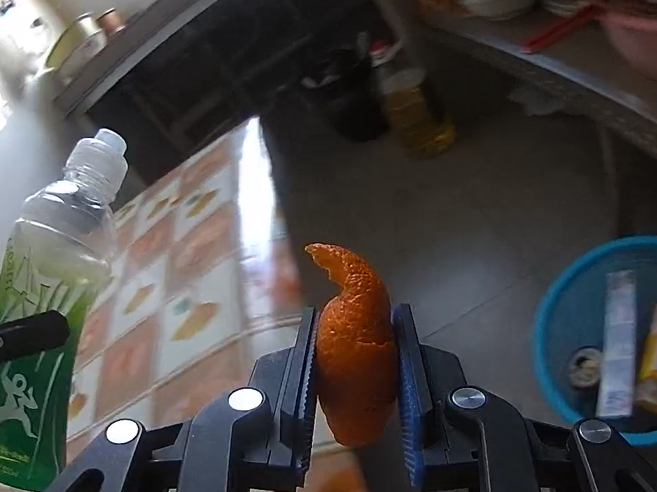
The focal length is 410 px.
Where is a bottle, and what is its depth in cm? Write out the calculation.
Position in the image: (412, 108)
Edge pixels: (382, 110), (430, 85)
Size in the image = sqrt((430 - 382)**2 + (110 - 85)**2) = 54 px
Physical size ~ 14.5 cm
Depth = focal length * physical size / size in the image = 410 * 14.5 / 54 = 110.1 cm
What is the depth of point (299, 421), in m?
0.074
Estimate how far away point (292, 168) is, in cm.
149.6
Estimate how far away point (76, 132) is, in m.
1.087
